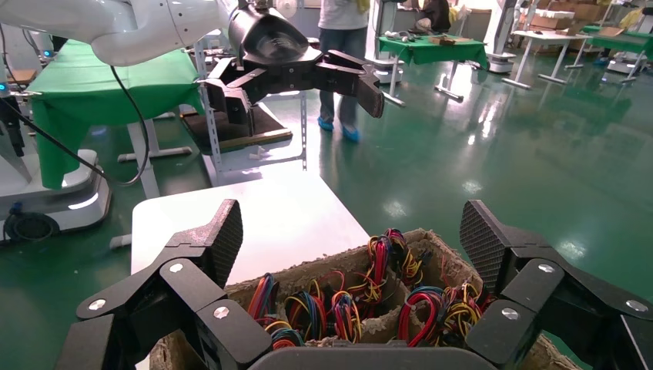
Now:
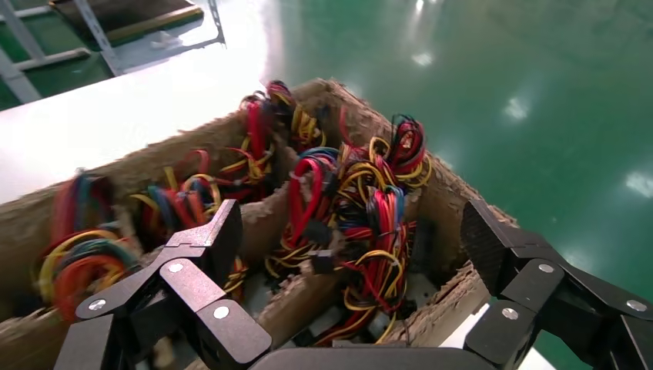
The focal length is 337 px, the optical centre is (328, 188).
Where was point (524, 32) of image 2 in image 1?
[574, 177]
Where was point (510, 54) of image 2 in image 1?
[561, 195]
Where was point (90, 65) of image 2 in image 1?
[190, 161]
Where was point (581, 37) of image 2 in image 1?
[634, 188]
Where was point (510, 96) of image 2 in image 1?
[565, 235]
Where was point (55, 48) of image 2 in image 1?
[166, 144]
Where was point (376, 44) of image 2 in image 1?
[432, 172]
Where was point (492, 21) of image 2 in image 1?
[542, 163]
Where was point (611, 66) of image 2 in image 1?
out of view
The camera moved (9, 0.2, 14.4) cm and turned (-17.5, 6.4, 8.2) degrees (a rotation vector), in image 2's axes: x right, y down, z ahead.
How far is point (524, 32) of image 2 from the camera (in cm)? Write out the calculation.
Match in image 1: (574, 177)
Lens distortion: small
With the camera's turn undone = (574, 177) rotated by (17.5, -6.4, -8.2) degrees = (524, 41)
Parallax in y = 41 - 32 = 9 px, too small to triangulate
Estimated depth ≈ 223.3 cm
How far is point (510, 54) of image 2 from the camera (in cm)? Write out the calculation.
Match in image 1: (561, 195)
Lens distortion: small
With the camera's turn undone = (561, 195) rotated by (17.5, -6.4, -8.2) degrees = (511, 62)
Parallax in y = 62 - 54 = 8 px, too small to triangulate
Estimated depth ≈ 205.5 cm
